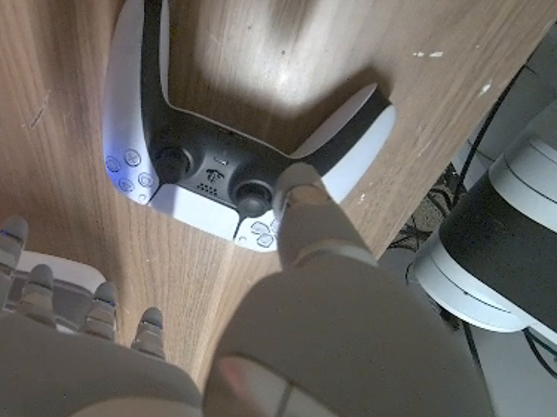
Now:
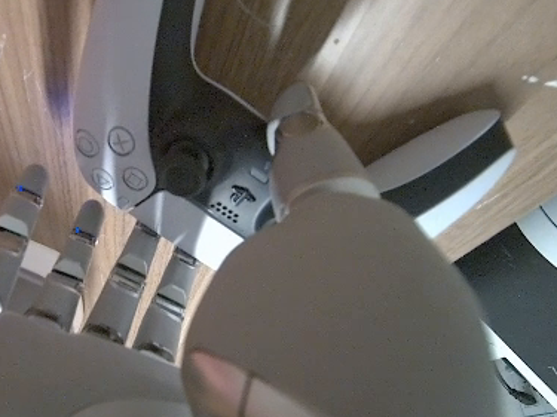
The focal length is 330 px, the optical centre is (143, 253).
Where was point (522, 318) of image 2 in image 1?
[527, 280]
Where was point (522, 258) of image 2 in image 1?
[512, 224]
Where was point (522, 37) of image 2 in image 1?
[402, 29]
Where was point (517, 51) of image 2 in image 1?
[403, 38]
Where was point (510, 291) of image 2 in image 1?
[509, 256]
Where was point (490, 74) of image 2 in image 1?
[392, 56]
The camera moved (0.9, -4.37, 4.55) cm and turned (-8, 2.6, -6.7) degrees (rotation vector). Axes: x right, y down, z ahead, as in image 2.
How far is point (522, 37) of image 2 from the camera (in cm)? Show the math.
Match in image 1: (402, 29)
Lens distortion: small, but non-square pixels can throw off triangulation
Depth by eye ≈ 10.8 cm
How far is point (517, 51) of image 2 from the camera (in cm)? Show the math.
Match in image 1: (403, 38)
Lens distortion: small, but non-square pixels can throw off triangulation
Depth by eye ≈ 11.1 cm
